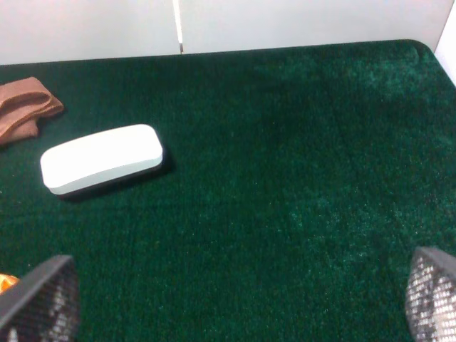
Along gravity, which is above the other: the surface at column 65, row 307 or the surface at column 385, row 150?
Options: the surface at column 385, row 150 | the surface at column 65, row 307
the surface at column 65, row 307
